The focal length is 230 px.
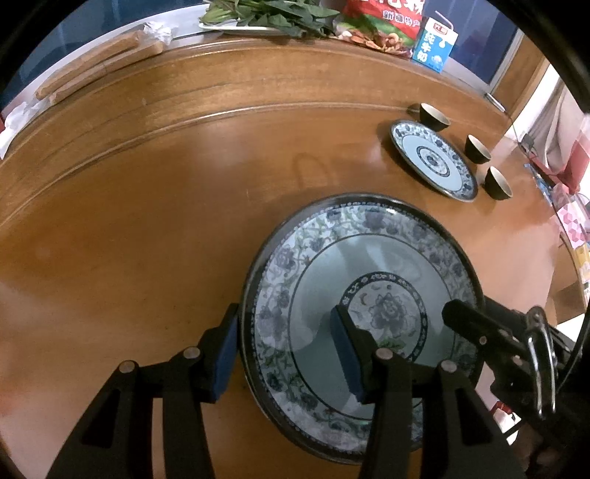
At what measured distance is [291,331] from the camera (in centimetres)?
11.7

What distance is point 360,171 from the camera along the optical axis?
0.20 m

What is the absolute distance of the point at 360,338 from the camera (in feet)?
0.28

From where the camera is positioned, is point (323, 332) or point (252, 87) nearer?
point (323, 332)

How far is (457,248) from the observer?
13.7cm

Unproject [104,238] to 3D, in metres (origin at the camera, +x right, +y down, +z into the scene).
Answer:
(-0.151, -0.010, 0.145)

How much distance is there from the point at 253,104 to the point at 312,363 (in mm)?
263

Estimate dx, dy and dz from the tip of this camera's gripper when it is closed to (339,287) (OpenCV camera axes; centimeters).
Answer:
(3.3, -1.3, 0.0)

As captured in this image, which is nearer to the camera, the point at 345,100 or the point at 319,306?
the point at 319,306

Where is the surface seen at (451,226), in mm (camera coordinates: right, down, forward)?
(179, -26, 193)

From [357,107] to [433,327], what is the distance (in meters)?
0.29

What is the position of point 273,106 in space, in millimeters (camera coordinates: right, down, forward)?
(-14, -174, 232)

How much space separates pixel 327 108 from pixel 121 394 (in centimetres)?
32.8

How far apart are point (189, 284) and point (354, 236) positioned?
4.50 inches

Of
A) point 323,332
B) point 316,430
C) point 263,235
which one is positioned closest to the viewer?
point 316,430

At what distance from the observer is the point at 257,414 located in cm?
11.1

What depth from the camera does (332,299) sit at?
128 mm

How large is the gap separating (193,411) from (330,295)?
9.8 centimetres

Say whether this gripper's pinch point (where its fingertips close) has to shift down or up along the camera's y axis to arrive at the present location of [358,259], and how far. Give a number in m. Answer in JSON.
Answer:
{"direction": "up", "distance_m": 0.029}

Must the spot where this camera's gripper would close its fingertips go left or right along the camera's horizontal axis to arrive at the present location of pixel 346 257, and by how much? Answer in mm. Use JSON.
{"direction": "right", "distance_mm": 38}

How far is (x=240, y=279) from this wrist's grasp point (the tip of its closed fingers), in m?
0.04

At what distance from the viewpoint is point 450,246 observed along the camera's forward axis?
13.9cm

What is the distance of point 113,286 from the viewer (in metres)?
0.13

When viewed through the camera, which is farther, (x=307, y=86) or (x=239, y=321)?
(x=307, y=86)

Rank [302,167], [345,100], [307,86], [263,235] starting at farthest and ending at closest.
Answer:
[345,100]
[307,86]
[302,167]
[263,235]

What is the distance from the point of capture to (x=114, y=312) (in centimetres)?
12.4

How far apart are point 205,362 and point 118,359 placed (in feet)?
0.33
